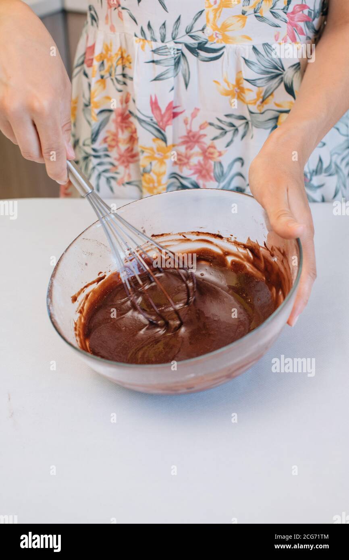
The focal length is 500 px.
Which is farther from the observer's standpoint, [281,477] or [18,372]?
[18,372]

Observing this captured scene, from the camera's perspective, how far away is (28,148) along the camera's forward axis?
638 mm

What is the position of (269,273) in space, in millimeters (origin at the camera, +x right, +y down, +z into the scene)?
(132, -9, 701)

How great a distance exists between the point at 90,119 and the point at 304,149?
489 mm

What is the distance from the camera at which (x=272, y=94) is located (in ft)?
2.98

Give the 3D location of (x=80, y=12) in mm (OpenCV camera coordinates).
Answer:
(-309, -878, 1652)

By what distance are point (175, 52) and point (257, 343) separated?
60 cm

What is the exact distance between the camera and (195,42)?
2.86 feet

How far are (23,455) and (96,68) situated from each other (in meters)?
0.72

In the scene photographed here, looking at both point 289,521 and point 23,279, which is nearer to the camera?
point 289,521

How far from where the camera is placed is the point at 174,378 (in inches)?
19.9

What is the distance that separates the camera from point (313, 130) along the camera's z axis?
0.76m

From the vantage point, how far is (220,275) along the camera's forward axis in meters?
0.73

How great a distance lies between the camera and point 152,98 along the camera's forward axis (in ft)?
3.02

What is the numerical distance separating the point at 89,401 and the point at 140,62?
0.61 metres

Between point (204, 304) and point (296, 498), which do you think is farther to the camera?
point (204, 304)

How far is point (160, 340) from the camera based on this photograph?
624 millimetres

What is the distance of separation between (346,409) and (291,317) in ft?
0.39

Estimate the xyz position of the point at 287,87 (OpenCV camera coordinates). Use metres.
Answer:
(0.20, -0.35, 0.90)

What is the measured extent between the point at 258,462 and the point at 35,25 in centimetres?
63

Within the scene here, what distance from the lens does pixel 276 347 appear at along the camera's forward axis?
64 cm

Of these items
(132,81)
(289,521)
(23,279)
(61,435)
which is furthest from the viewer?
(132,81)

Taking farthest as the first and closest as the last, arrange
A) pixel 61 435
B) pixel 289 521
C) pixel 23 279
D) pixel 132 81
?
1. pixel 132 81
2. pixel 23 279
3. pixel 61 435
4. pixel 289 521
